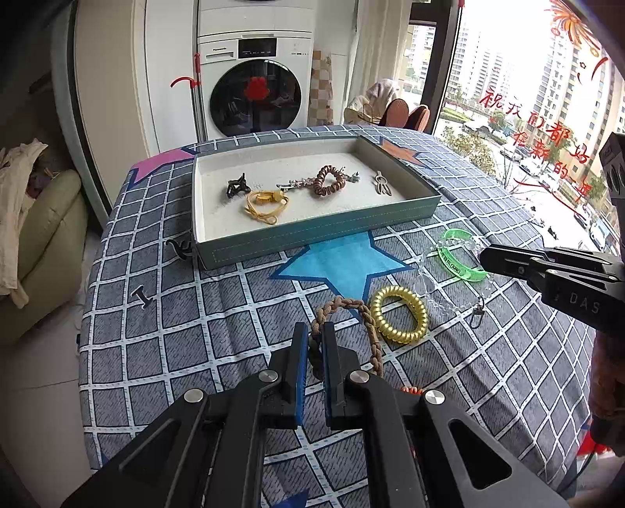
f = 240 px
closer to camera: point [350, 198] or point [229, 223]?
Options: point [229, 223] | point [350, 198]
point [229, 223]
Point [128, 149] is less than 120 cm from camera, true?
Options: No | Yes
Yes
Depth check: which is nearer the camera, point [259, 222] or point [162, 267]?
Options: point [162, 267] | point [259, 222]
point [162, 267]
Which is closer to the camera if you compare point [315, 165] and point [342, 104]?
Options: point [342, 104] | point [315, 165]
point [315, 165]
